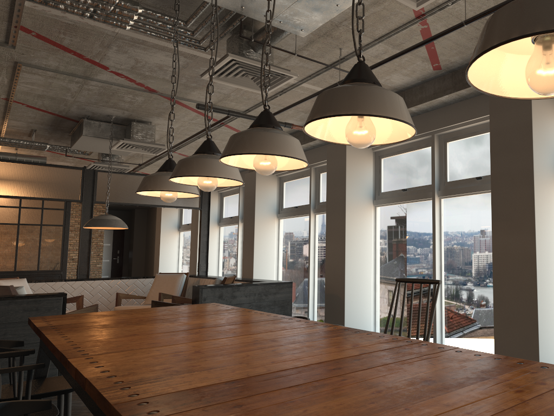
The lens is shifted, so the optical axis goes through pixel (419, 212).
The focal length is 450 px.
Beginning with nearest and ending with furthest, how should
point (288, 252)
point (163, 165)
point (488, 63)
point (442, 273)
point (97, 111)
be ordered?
point (488, 63) < point (163, 165) < point (442, 273) < point (97, 111) < point (288, 252)

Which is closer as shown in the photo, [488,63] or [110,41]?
[488,63]

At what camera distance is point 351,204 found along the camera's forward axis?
596cm

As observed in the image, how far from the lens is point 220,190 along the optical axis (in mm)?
10141

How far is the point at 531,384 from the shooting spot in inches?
50.7

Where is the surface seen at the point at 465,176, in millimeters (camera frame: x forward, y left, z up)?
(5203, -528, 418)

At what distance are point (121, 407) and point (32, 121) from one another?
7313 millimetres

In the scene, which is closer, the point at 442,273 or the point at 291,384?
the point at 291,384

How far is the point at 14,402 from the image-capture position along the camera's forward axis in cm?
142

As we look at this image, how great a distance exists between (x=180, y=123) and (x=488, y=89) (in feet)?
21.9

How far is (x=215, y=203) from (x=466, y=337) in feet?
24.4

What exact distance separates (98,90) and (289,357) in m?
5.22

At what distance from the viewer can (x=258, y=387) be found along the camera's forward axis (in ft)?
4.25

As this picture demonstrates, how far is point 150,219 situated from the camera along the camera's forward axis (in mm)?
13859

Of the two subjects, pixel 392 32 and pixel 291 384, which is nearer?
pixel 291 384

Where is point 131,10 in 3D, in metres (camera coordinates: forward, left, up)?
(3.13, 2.01, 1.40)

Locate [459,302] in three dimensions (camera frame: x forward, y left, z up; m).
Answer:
(5.12, -0.46, -1.02)

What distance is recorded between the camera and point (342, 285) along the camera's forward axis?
19.1 ft

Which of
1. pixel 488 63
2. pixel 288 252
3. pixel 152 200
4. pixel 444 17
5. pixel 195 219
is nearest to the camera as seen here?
pixel 488 63

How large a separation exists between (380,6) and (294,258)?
5253mm

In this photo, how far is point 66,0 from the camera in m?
3.05

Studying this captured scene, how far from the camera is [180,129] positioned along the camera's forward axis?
689 centimetres

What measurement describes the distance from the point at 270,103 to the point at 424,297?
10.3 ft
